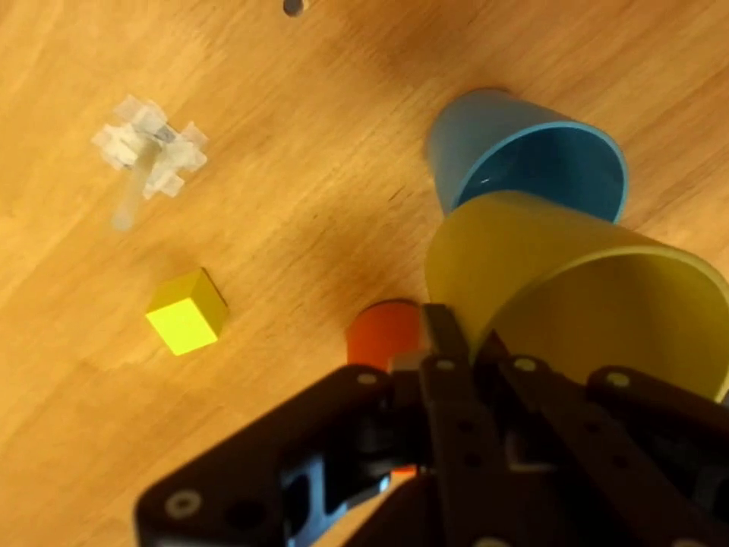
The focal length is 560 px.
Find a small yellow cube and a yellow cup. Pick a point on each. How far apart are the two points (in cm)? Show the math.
Small yellow cube: at (185, 310), depth ~ 30.8 cm
Yellow cup: at (594, 298), depth ~ 19.8 cm
Difference in the image plane ~ 17.8 cm
Depth difference = 30.8 - 19.8 = 11.0 cm
Straight-line distance = sqrt(difference in the image plane**2 + depth difference**2) = sqrt(17.8**2 + 11.0**2) = 20.9 cm
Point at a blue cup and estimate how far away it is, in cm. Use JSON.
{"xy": [530, 165], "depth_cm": 29.2}
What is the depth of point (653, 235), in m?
0.358
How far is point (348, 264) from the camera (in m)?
0.341
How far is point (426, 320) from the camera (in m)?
0.155
